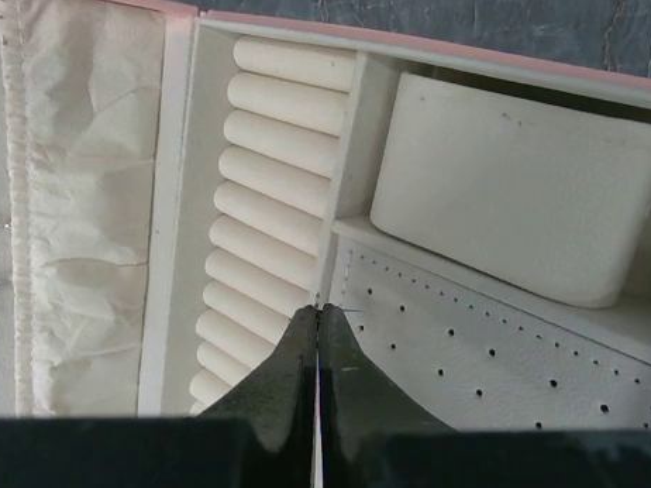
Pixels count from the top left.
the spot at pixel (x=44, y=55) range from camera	17.5 centimetres
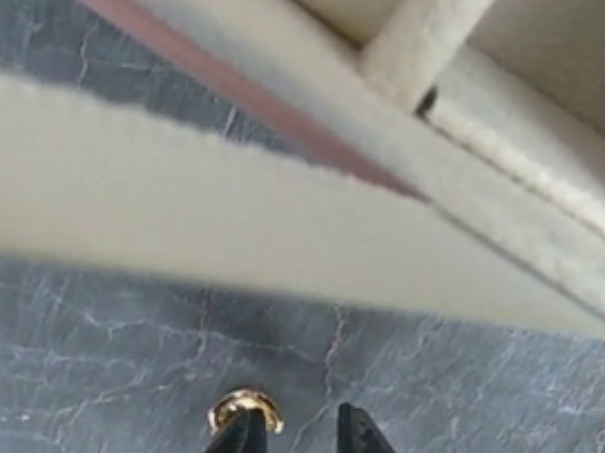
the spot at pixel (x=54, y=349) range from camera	15.2 centimetres
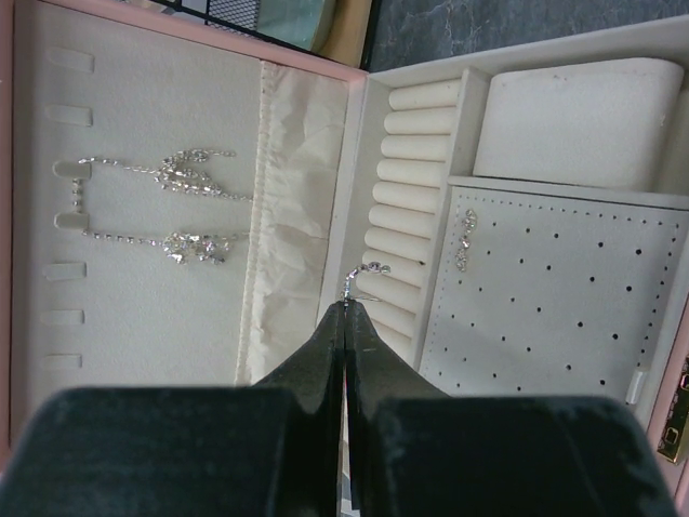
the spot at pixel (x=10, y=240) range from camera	19.8 centimetres
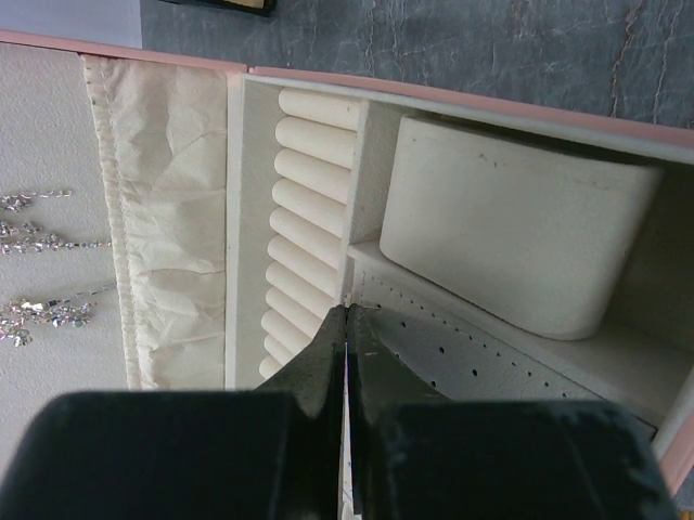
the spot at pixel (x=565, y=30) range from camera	15.4 centimetres
